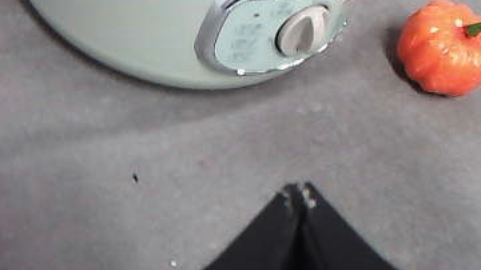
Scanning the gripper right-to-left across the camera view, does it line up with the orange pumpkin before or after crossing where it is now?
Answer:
before
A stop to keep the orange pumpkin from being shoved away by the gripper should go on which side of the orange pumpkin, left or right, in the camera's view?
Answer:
right
